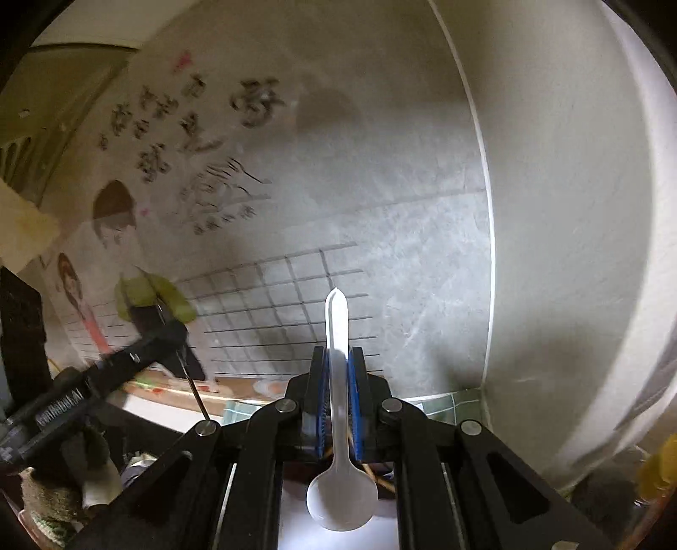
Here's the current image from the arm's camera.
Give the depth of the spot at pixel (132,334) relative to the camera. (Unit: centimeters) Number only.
43.7
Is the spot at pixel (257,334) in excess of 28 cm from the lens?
Yes
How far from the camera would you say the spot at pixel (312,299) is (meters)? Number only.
0.306
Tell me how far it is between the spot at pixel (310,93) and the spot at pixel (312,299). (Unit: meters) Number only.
0.227
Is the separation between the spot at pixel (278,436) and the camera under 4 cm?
No
